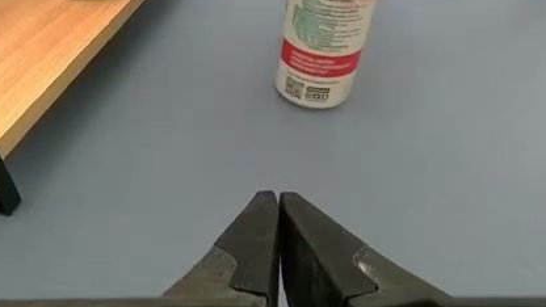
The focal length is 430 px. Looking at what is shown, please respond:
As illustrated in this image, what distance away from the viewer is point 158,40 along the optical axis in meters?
0.361

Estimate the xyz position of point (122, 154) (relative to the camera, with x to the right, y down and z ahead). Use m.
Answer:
(-0.095, 0.000, 0.260)

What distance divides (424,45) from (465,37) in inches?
2.00

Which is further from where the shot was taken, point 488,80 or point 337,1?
point 488,80

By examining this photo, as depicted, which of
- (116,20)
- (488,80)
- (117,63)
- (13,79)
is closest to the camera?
(13,79)

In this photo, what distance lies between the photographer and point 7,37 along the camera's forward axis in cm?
25.7

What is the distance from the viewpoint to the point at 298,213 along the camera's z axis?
3.60 inches

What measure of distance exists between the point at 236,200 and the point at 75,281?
0.094m

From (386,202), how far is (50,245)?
0.615ft

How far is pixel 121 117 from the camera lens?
0.285m

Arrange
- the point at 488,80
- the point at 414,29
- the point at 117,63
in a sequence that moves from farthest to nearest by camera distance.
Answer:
the point at 414,29, the point at 488,80, the point at 117,63

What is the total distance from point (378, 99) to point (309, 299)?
10.85 inches

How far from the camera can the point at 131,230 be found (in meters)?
0.222

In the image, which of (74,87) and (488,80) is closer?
(74,87)

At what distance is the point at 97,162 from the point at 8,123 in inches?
2.29

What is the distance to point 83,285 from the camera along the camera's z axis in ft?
0.644

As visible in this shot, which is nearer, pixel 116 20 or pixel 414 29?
pixel 116 20

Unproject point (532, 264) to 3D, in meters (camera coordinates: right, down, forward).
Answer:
(0.138, 0.059, 0.240)

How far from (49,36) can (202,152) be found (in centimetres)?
12.7

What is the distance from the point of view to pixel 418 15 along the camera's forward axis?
1.475 ft

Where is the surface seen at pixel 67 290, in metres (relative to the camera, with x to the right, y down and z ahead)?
(-0.097, 0.064, 0.193)

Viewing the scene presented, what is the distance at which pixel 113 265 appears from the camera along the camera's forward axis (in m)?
0.206

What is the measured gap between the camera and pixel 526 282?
231 millimetres
